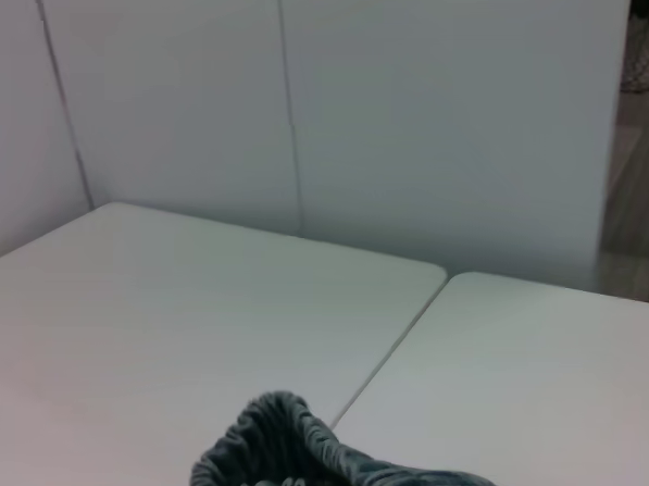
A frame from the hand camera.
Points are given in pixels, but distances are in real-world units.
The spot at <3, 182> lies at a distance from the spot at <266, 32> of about forty-four centimetres.
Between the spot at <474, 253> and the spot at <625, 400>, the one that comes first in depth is the spot at <625, 400>.
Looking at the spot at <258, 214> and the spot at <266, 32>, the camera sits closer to the spot at <266, 32>.
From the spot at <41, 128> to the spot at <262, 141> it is thirty-six centimetres.
